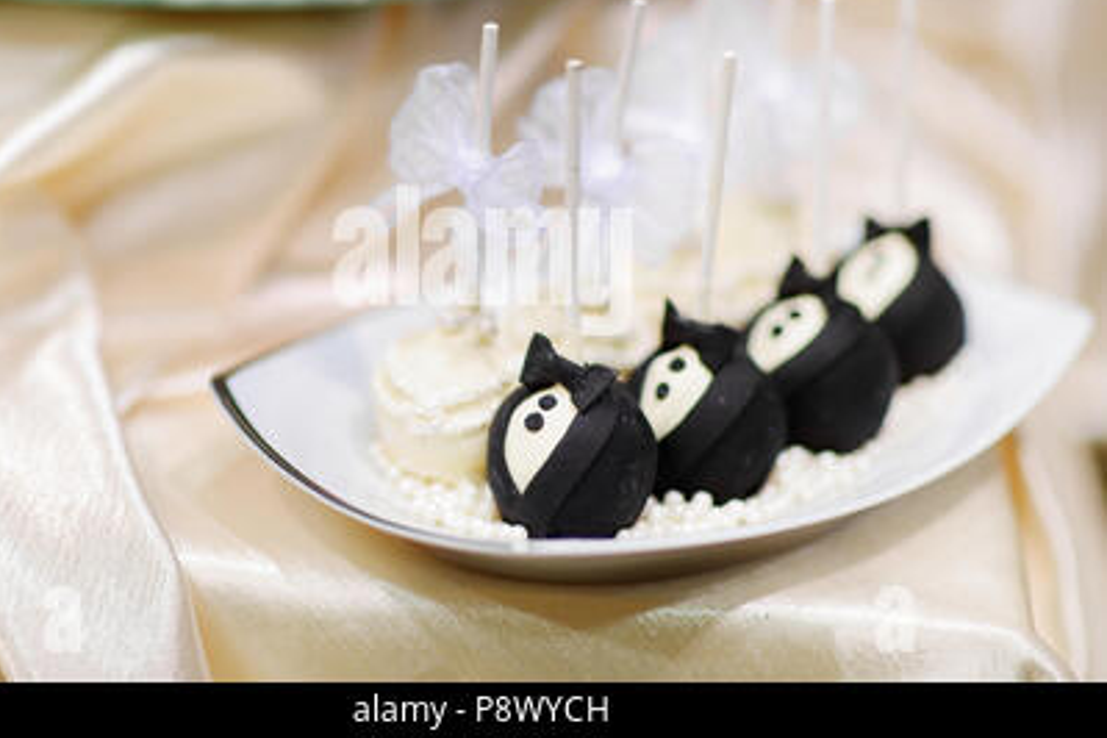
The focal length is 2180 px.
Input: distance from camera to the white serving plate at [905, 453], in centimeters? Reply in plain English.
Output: From where the picture was taken, the white serving plate at [905, 453] is about 57.8 centimetres away.
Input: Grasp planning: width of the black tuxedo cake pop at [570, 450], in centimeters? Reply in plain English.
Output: In reality, the black tuxedo cake pop at [570, 450] is 4.0 centimetres wide.
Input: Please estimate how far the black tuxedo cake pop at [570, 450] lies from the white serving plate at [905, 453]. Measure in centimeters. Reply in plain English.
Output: Going straight from the black tuxedo cake pop at [570, 450] to the white serving plate at [905, 453] covers 11.0 centimetres.
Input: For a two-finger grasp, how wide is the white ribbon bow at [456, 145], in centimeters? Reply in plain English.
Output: The true width of the white ribbon bow at [456, 145] is 4.1 centimetres.
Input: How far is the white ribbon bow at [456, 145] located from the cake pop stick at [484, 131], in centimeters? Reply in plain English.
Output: Measured point to point, the white ribbon bow at [456, 145] and the cake pop stick at [484, 131] are 1.0 centimetres apart.
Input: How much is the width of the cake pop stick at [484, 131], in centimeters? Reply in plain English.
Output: Measured across, the cake pop stick at [484, 131] comes to 0.3 centimetres.
